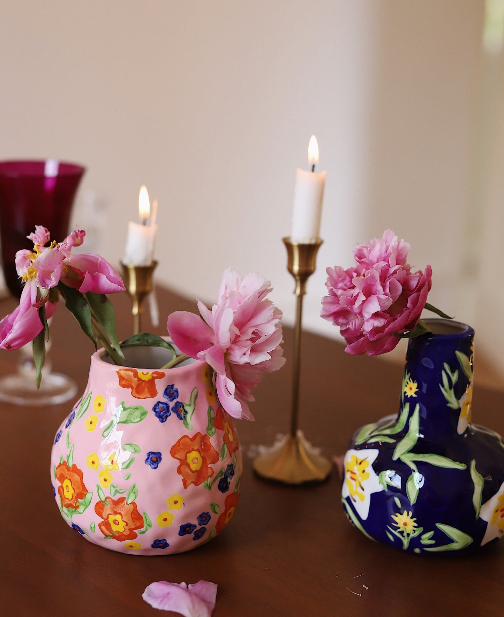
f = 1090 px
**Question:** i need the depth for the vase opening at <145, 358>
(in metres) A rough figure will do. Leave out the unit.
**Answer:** 0.77

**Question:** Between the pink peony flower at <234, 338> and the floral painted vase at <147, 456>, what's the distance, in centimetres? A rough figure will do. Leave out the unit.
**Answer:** 10

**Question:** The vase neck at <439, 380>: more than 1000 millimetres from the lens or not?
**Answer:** no

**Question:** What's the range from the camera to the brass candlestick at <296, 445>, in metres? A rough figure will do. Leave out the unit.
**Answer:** 0.89

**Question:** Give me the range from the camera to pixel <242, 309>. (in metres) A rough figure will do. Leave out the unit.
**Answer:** 0.69

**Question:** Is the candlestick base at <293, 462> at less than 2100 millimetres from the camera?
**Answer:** yes

